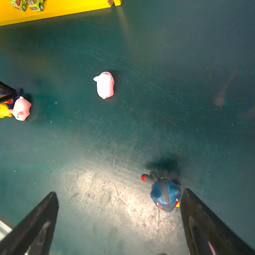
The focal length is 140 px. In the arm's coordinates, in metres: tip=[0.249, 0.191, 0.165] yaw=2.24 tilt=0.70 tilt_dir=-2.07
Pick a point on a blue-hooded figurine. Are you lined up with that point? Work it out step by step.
Blue-hooded figurine: pixel (166, 196)
Where the gripper would land if it went straight down: (143, 163)
Offset right in the image ≈ 0.033 m
Offset up in the image ≈ -0.026 m
Image right, in the arm's axes = (cos(yaw), sin(yaw)) = (cos(2.24), sin(2.24)) = (-0.620, 0.784)
Image up, in the arm's axes = (-sin(yaw), cos(yaw)) = (-0.784, -0.620)
Move = offset right × image right + offset up × image up = 0.033 × (-0.620, 0.784) + (-0.026) × (-0.784, -0.620) = (0.000, 0.042) m
Target = tip + move = (0.249, 0.191) + (0.000, 0.042) = (0.249, 0.233) m
Distance to move = √(0.000² + 0.042²) = 0.042 m
Lined up (within 0.02 m)? 0.042 ≥ 0.02, so no
